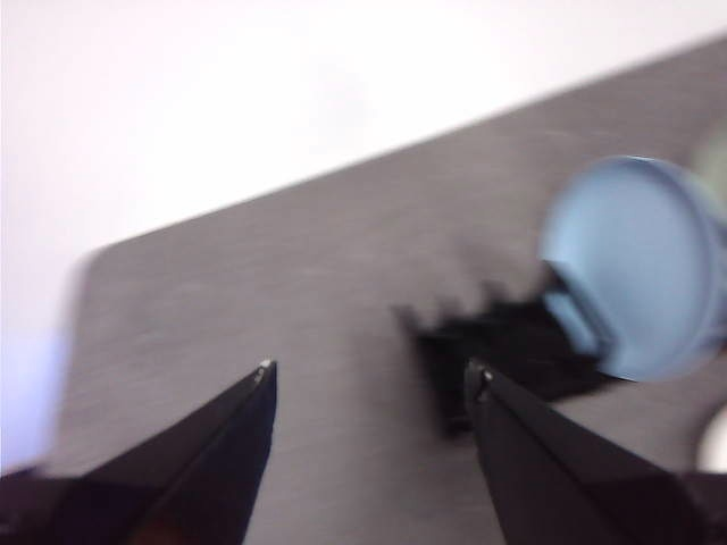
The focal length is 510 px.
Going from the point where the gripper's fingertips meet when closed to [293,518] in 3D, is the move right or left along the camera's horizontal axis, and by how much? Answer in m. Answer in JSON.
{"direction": "left", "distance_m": 0.077}

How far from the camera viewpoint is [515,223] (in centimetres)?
68.5

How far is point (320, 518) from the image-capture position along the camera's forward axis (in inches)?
19.48

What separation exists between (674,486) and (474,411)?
2.64 inches

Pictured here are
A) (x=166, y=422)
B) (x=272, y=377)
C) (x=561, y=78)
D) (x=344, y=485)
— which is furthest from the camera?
(x=561, y=78)

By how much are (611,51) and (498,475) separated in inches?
34.21

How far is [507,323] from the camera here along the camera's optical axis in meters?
0.563

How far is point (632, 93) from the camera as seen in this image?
2.599ft

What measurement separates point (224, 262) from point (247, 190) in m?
0.140

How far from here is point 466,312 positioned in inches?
24.04

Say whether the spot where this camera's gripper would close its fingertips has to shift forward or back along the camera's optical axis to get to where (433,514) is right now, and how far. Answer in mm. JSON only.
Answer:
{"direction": "forward", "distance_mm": 352}

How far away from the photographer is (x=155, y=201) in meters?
0.804

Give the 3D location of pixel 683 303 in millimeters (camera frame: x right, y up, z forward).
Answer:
(264, -26, 441)

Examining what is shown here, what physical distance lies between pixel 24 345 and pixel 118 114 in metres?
0.524

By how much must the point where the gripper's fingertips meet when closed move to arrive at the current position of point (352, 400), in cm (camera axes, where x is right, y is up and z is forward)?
(-2.3, -11.0, 44.5)

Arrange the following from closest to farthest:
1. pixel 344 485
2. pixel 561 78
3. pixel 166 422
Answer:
pixel 344 485, pixel 166 422, pixel 561 78

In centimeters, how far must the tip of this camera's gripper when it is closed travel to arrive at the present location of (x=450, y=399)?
41.6

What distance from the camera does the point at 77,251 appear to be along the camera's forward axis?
0.836 m

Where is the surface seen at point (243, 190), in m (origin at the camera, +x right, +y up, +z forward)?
(-0.207, 0.134, 0.828)

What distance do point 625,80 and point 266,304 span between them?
0.654 metres

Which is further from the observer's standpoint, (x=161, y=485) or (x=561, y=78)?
(x=561, y=78)

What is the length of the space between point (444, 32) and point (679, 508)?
0.761 metres

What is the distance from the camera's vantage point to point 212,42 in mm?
658

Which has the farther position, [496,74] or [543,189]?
[496,74]

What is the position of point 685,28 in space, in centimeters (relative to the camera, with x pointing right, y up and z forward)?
(49.1, 38.4, 80.9)

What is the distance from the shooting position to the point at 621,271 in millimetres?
505

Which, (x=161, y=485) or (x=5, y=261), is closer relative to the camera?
(x=161, y=485)
